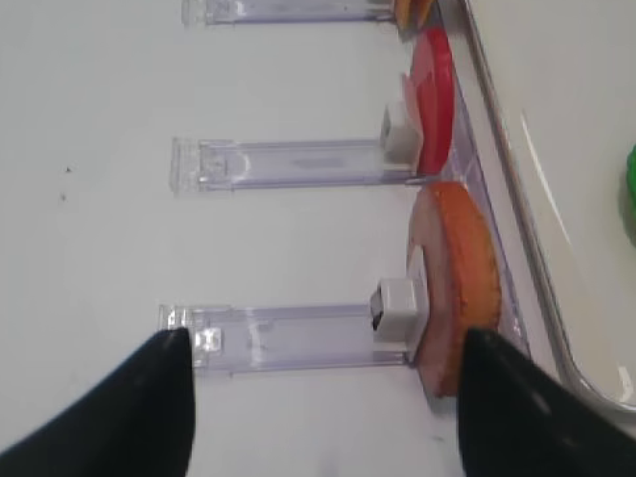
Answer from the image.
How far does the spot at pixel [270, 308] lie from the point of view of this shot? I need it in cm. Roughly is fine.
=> 34 cm
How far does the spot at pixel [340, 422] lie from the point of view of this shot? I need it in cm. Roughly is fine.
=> 31 cm
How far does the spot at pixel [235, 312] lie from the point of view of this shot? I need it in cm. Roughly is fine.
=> 34 cm
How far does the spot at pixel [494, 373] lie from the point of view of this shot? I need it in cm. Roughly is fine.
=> 10 cm
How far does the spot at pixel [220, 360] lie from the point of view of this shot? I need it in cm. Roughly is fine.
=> 33 cm
